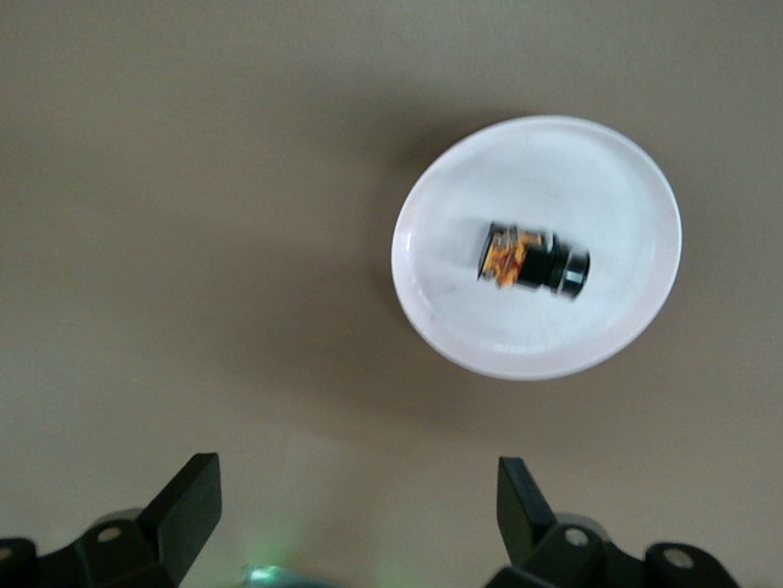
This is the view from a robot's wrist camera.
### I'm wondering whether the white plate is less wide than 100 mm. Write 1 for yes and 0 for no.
0

